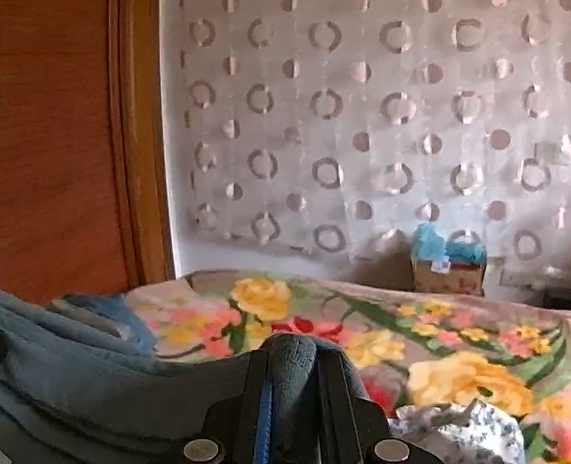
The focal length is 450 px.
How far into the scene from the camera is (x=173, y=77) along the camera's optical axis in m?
2.180

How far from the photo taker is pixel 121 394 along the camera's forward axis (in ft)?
0.477

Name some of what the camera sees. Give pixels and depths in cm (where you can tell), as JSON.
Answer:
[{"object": "bright floral blanket", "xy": [477, 361]}, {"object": "pants", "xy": [94, 390], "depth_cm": 14.6}]

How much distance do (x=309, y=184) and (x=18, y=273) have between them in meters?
1.425

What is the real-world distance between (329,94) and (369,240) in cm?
69.0

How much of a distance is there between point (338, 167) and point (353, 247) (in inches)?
14.98

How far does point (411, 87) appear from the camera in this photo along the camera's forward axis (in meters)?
1.812

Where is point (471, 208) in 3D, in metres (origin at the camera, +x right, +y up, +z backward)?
(0.813, 0.108, -1.866)

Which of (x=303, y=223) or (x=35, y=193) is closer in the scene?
(x=35, y=193)

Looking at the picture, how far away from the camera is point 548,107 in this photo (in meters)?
1.621

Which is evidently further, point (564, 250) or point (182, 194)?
point (182, 194)

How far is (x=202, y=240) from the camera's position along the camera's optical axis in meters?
2.382

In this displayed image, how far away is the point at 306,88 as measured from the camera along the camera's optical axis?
6.452 ft

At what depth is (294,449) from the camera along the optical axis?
0.333ft

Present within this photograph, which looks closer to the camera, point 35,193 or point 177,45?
point 35,193

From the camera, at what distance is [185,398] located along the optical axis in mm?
141

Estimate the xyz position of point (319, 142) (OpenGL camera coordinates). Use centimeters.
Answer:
(15.2, 40.6, -201.4)

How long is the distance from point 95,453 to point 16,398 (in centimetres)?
4.3
